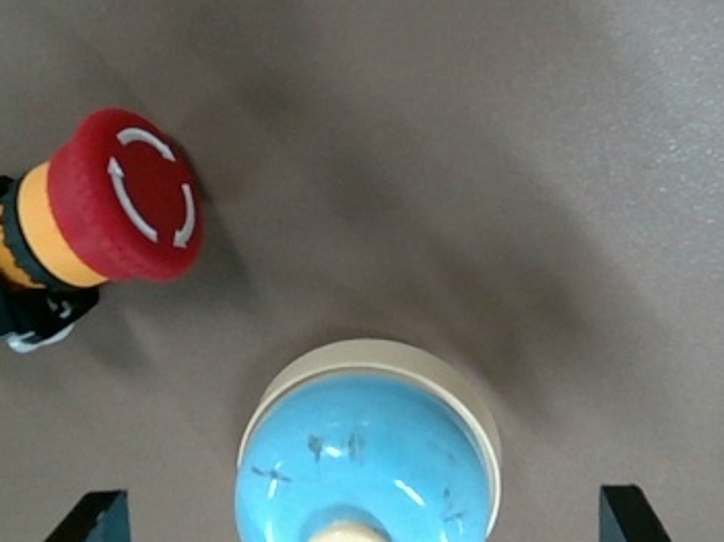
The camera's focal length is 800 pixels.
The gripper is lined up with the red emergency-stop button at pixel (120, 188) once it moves 4.8 centimetres left and 6.5 centimetres up.
